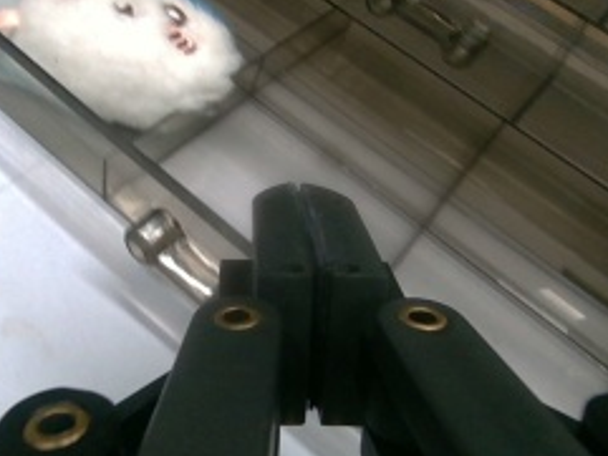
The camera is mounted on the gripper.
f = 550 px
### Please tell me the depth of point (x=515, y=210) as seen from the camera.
200mm

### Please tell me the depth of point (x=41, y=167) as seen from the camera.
147mm

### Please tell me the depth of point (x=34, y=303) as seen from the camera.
126mm

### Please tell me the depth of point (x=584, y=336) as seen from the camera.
178mm

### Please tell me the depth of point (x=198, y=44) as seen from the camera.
140mm

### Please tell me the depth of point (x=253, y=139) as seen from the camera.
179mm

